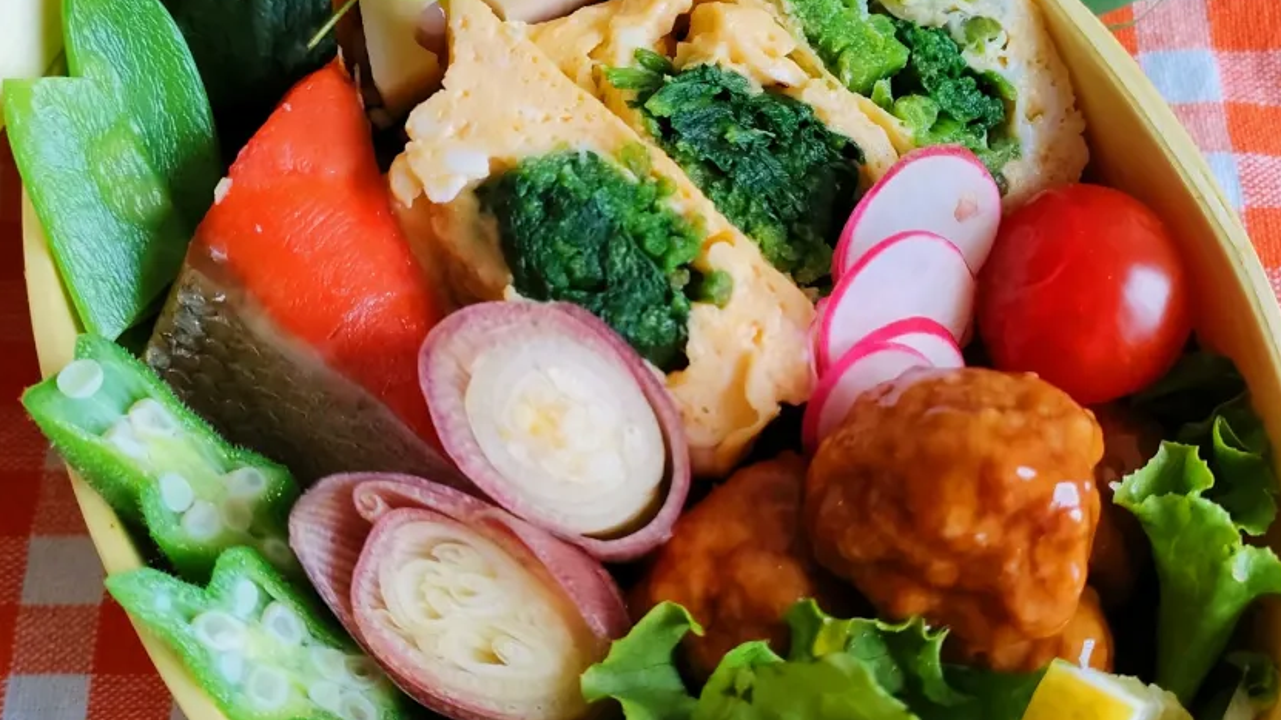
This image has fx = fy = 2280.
Q: Looking at this photo, what's the depth of the rolled omelette slice at (566, 117)? Measure in centimetres. Just the number.
A: 29.5
Q: Depth to pixel (648, 372), please. Measure in centimetres. Just the number.
A: 28.6
Q: quick q: the sliced okra at (284, 672) under 10 centimetres from the cam?
A: No.
